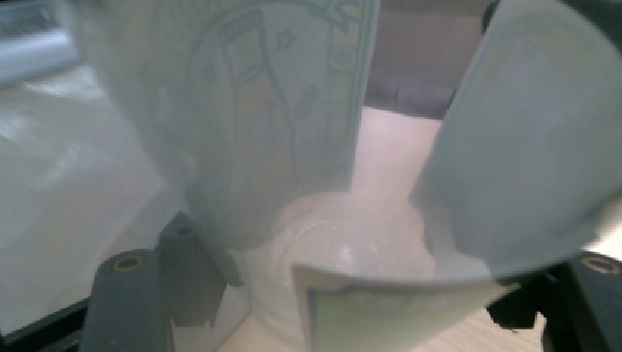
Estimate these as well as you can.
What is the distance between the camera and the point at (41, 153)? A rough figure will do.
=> 36 centimetres
